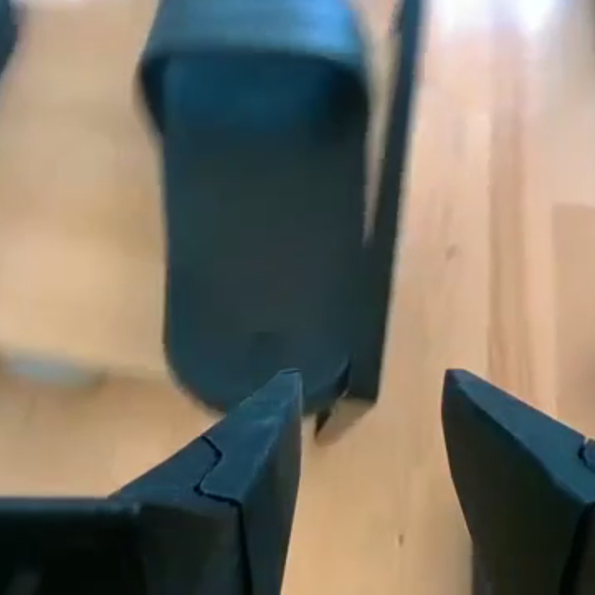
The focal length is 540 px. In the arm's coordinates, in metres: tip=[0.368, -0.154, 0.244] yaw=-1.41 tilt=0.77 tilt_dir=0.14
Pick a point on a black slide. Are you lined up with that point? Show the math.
Black slide: at (263, 157)
Where the gripper would land if it went straight down: (319, 495)
Offset right in the picture ≈ -0.035 m
Offset up in the picture ≈ 0.167 m
Picture right, in the arm's axes = (cos(yaw), sin(yaw)) = (cos(-1.41), sin(-1.41)) = (0.160, -0.987)
Picture up, in the arm's axes = (-sin(yaw), cos(yaw)) = (0.987, 0.160)
Move = offset right · picture right + offset up · picture up = -0.035 · (0.160, -0.987) + 0.167 · (0.987, 0.160) = (0.159, 0.061) m
Goal = tip + move = (0.368, -0.154) + (0.159, 0.061) = (0.527, -0.093) m
Length of the move = √(0.159² + 0.061²) = 0.170 m
Lined up (within 0.02 m)? 0.170 ≥ 0.02, so no
